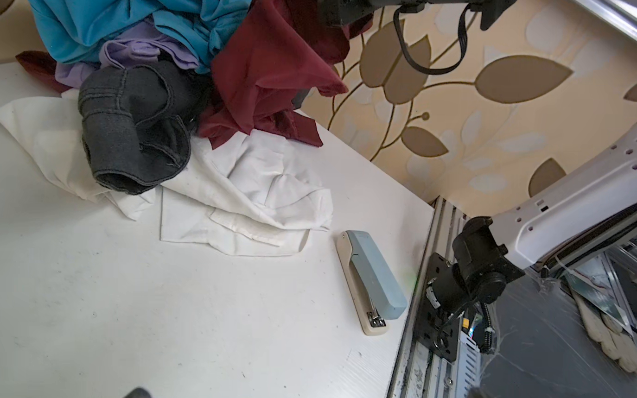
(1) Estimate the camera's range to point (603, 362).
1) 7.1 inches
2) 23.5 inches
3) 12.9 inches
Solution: 2
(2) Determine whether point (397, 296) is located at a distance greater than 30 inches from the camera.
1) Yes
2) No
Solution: 2
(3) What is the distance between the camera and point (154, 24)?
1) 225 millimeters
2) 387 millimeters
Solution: 2
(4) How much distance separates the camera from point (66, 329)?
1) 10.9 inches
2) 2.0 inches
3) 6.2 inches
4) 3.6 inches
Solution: 1
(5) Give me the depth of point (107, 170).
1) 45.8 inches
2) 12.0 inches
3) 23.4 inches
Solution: 2
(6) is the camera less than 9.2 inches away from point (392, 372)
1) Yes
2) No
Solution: 2
